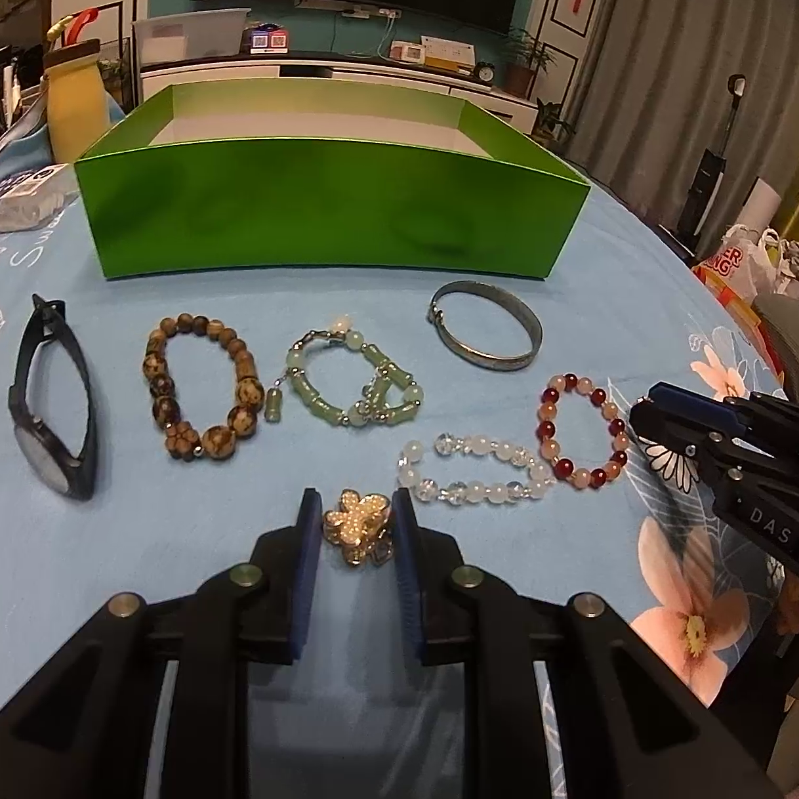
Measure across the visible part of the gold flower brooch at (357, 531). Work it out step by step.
Actual size ≈ 2.5 cm
Edges: (357, 491), (357, 567)
Size in the image = 567 - 491 = 76 px
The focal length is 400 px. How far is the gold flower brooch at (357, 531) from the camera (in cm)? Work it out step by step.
Distance = focal length × actual size / size in the image = 400 × 2.5 / 76 = 13.2 cm
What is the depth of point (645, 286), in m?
0.272
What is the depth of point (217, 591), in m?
0.068
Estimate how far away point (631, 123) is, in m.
1.582
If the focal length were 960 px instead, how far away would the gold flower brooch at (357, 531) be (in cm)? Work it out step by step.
Distance = focal length × actual size / size in the image = 960 × 2.5 / 76 = 31.6 cm
